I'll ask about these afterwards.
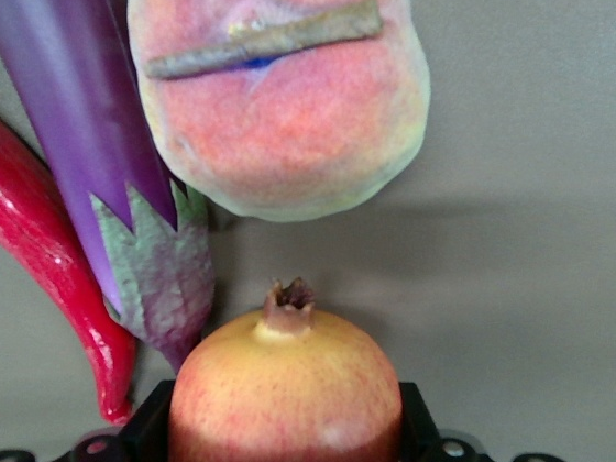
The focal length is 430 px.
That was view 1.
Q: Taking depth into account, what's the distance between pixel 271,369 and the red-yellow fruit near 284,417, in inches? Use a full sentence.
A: A straight line from pixel 271,369 to the red-yellow fruit near 284,417 would be 0.5 inches long.
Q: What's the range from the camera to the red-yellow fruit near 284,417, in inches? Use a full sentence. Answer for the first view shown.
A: From the lens, the red-yellow fruit near 284,417 is about 4.1 inches away.
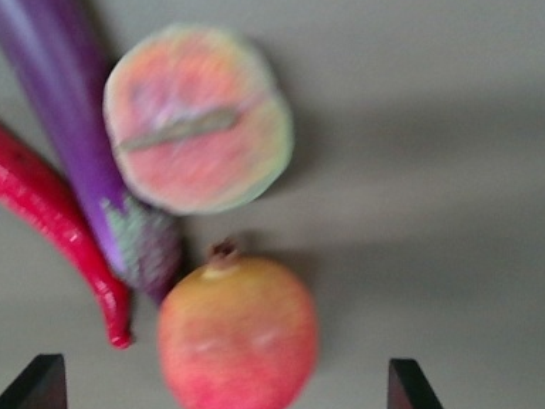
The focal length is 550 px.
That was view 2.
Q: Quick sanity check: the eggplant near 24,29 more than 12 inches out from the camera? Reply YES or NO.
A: NO.
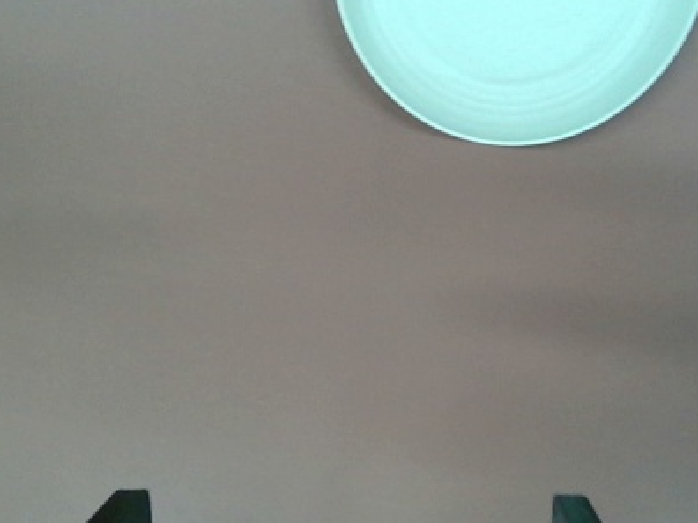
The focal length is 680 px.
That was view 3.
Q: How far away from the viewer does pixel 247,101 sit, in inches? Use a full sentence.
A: The camera is separated from pixel 247,101 by 18.9 inches.
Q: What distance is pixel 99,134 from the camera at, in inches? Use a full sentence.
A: The camera sees pixel 99,134 at a depth of 19.8 inches.
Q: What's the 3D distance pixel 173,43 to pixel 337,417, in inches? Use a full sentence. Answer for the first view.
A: The vector from pixel 173,43 to pixel 337,417 has a length of 3.7 inches.
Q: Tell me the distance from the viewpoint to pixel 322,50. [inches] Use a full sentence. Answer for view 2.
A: The range from the camera to pixel 322,50 is 10.2 inches.
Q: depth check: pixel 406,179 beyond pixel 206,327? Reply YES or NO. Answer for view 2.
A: YES.
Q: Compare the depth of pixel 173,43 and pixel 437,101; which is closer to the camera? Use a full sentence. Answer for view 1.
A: In the depth comparison of pixel 173,43 and pixel 437,101, the closer one is pixel 173,43.
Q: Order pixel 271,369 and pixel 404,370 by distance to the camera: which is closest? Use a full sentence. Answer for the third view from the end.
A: Looking at pixel 271,369 and pixel 404,370, what sits nearer the lens is pixel 271,369.
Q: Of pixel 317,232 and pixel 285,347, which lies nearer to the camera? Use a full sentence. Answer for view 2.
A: In the depth comparison of pixel 317,232 and pixel 285,347, the closer one is pixel 285,347.
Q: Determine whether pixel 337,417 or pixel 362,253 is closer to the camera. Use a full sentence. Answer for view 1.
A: Of pixel 337,417 and pixel 362,253, the one in front from the camera's view is pixel 337,417.
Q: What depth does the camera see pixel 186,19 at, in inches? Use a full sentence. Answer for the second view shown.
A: In camera coordinates, pixel 186,19 has a depth of 10.2 inches.
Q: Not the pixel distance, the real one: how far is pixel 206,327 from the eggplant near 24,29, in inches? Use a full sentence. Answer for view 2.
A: Between pixel 206,327 and the eggplant near 24,29, the distance is 5.9 inches.
